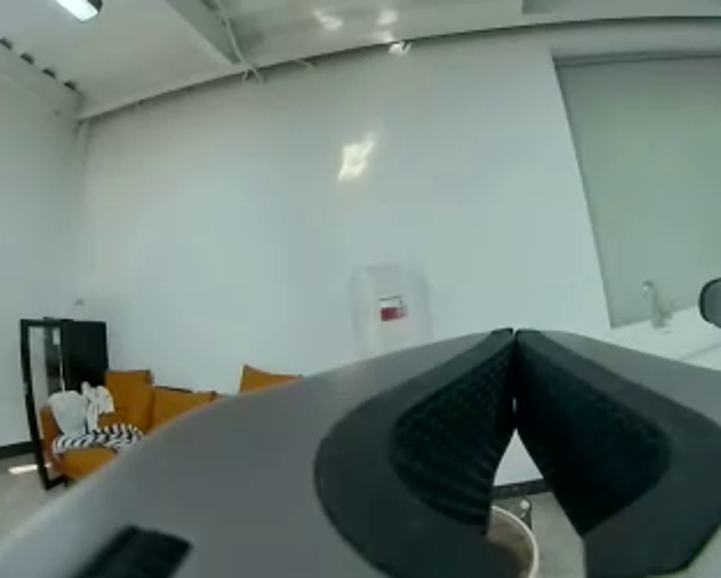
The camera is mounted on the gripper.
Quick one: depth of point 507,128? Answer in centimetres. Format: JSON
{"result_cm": 171}
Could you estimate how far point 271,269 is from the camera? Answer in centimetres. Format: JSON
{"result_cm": 226}
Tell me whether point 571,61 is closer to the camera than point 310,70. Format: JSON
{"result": true}
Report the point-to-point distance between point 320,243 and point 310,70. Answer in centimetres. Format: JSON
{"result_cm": 120}
